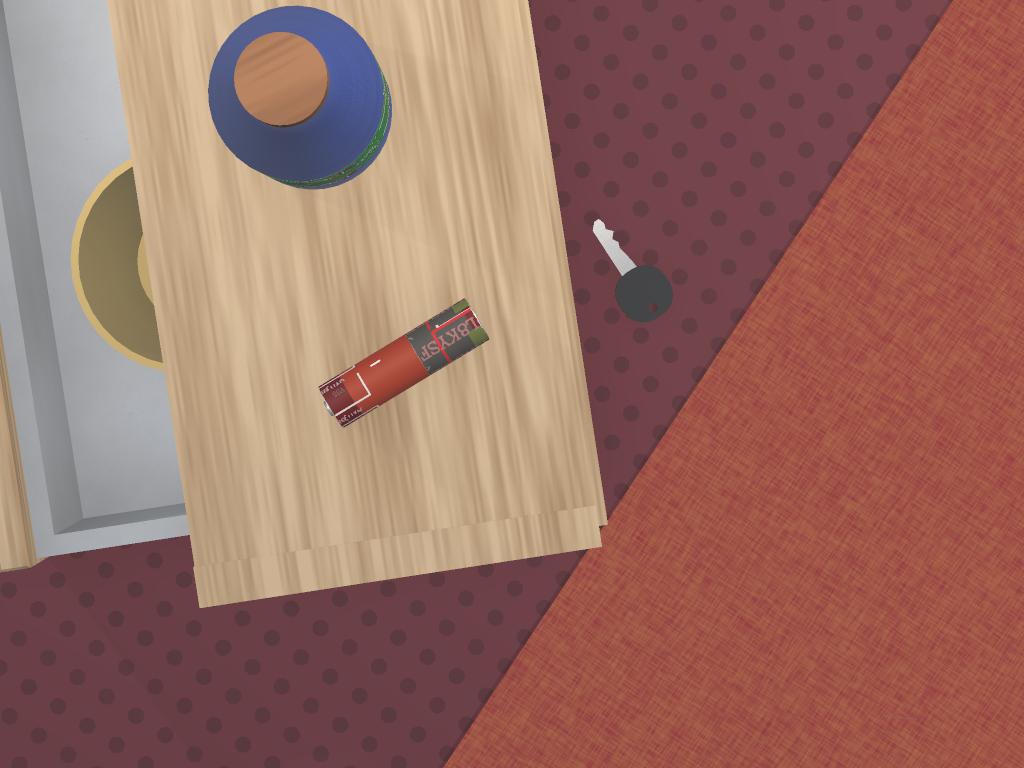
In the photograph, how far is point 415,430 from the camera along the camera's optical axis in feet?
4.963

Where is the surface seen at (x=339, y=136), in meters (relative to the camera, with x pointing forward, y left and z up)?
(1.351, 0.059, 0.084)

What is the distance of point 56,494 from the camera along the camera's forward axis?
158.6 centimetres

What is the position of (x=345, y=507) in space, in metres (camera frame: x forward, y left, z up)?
(1.513, 0.063, -0.047)

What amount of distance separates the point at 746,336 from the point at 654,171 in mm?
816

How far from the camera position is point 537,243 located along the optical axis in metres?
1.511

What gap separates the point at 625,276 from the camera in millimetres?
1840

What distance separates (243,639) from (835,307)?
889 millimetres

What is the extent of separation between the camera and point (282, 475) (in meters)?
1.513

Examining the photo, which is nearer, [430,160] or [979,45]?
[430,160]

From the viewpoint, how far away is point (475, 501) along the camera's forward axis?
151.3cm

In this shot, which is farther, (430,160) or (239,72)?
(430,160)

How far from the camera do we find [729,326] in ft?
6.052

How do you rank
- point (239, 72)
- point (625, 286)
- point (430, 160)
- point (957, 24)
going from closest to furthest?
point (239, 72)
point (430, 160)
point (625, 286)
point (957, 24)

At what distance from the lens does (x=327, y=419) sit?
151.2 centimetres

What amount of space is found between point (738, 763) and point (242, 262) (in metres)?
1.213

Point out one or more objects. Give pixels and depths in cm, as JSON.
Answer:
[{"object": "battery", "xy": [403, 363], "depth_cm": 149.4}]

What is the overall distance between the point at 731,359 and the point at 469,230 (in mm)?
1153
